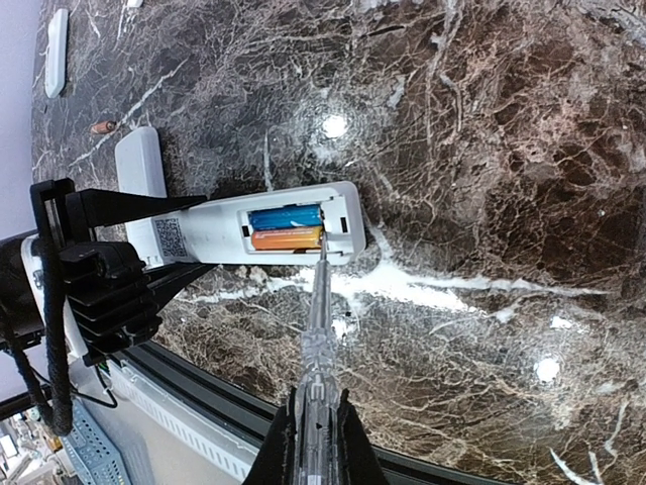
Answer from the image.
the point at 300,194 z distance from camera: 15.6 cm
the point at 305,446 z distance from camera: 7.0 cm
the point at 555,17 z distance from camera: 9.5 cm
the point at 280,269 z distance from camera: 19.7 cm
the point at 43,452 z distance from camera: 224.1 cm
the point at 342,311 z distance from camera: 18.0 cm
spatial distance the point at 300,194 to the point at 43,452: 395.8 cm
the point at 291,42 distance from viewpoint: 16.4 cm
